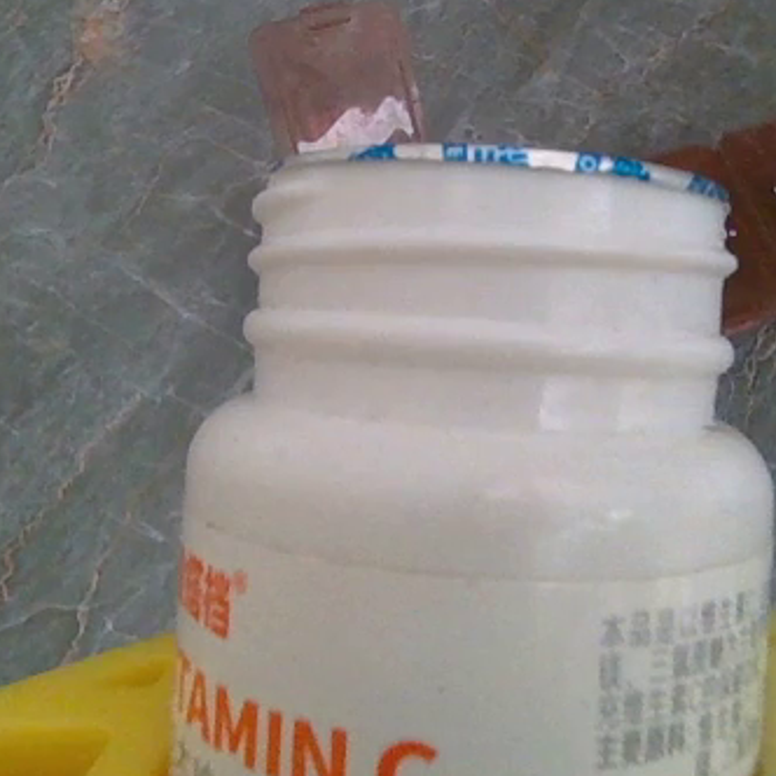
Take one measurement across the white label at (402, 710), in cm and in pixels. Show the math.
Actual size ~ 4.0 cm
Edge pixels: (176, 699), (758, 728)
Size in the image = sqrt((758 - 176)**2 + (728 - 699)**2) = 583 px
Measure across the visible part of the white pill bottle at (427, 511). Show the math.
Actual size ~ 4.1 cm
Edge pixels: (185, 503), (769, 523)
Size in the image = sqrt((769 - 185)**2 + (523 - 503)**2) = 584 px
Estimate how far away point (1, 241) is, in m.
0.18
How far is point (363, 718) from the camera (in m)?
0.05
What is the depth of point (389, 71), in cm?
16.5
